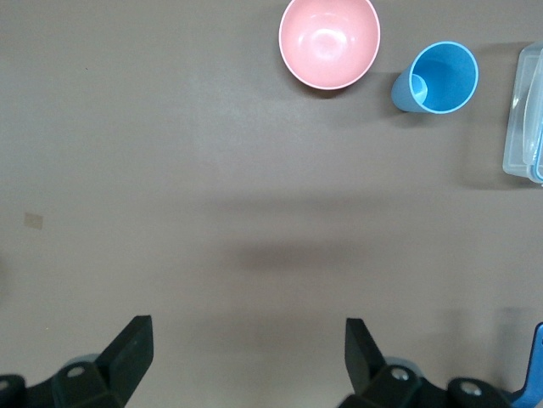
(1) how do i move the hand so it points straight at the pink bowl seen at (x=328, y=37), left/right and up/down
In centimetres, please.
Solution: right by 9.3, up by 26.3
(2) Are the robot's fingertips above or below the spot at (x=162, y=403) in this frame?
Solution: above
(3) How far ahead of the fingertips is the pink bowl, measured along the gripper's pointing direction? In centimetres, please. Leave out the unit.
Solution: 33.7
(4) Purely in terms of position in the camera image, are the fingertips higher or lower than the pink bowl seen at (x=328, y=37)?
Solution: lower
